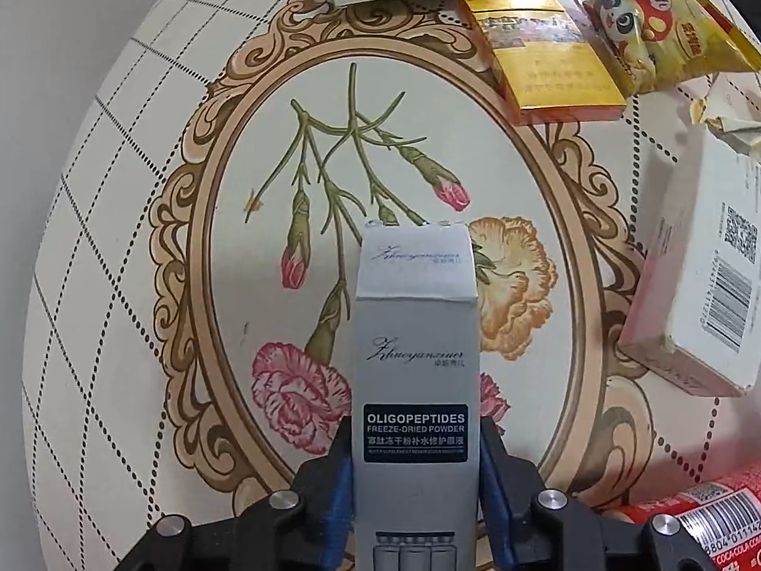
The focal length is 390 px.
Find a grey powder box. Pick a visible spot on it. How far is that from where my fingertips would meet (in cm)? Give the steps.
Where the fingertips would meet: at (415, 427), depth: about 13.1 cm
Grey powder box: at (416, 402), depth: about 9.6 cm
Forward = object depth - fingertip depth = 9.6 - 13.1 = -3.5 cm
Right of the fingertips: about 0.0 cm
Down from the fingertips: about -1.6 cm
Total distance = sqrt(forward^2 + right^2 + down^2) = sqrt((-3.5)^2 + 0.0^2 + (-1.6)^2) = 3.8 cm
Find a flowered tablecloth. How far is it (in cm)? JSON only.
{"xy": [118, 214], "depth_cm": 15.4}
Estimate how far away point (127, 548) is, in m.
0.127
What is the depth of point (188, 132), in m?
0.157
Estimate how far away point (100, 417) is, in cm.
13.9
